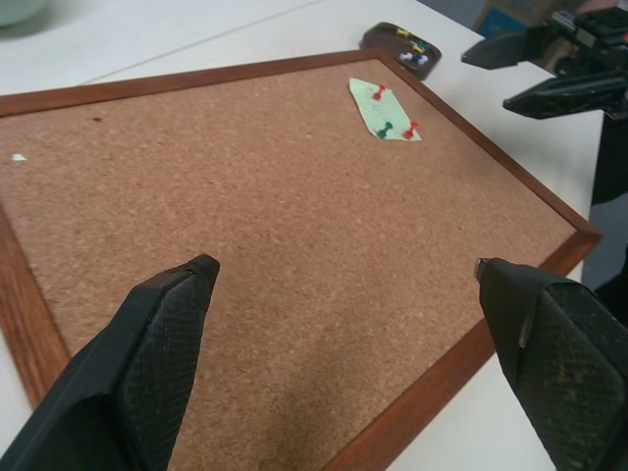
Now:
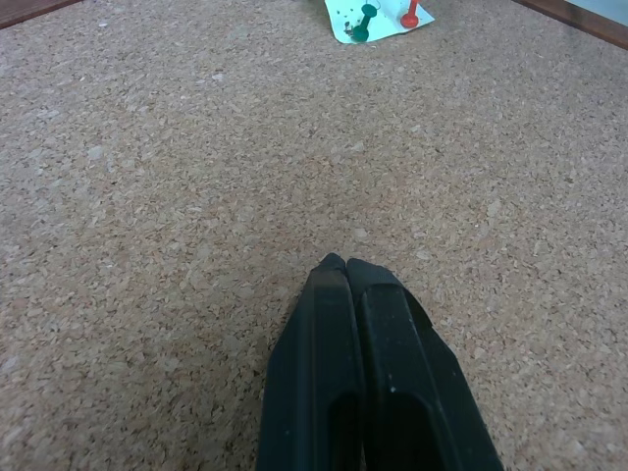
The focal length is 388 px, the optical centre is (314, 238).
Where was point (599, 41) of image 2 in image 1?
[506, 172]
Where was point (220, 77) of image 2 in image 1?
[309, 136]
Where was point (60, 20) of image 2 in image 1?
[237, 86]
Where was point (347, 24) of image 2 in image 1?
[375, 128]
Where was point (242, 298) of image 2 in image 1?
[306, 228]
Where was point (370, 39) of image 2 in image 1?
[386, 138]
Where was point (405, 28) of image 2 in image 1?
[405, 138]
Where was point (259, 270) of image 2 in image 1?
[314, 220]
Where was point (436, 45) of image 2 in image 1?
[419, 150]
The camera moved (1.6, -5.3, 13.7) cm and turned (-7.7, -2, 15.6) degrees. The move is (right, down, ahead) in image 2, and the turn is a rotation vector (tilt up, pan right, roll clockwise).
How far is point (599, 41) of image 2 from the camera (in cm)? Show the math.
Same point in image 1: (506, 172)
Lens distortion: small
Without the rotation = (506, 172) rotated by (7.7, 2, -15.6) degrees = (498, 61)
Parallax in x = 498 - 599 = -101 px
Pixels from centre = 498 - 314 = 184 px
Depth = (focal length * move right - pixels from centre * move ahead) / parallax = (388 * 1.6 - 184 * 13.7) / (-101) = (620.8 - 2520.8) / (-101) = -1900 / (-101) = 18.8 cm
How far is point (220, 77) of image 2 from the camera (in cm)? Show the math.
Same point in image 1: (309, 136)
Lens distortion: small
Without the rotation = (309, 136) rotated by (7.7, 2, -15.6) degrees = (287, 82)
Parallax in x = 287 - 220 = 67 px
Pixels from centre = 287 - 314 = -27 px
Depth = (focal length * move right - pixels from centre * move ahead) / parallax = (388 * 1.6 - (-27) * 13.7) / 67 = (620.8 - (-369.9)) / 67 = 990.7 / 67 = 14.8 cm
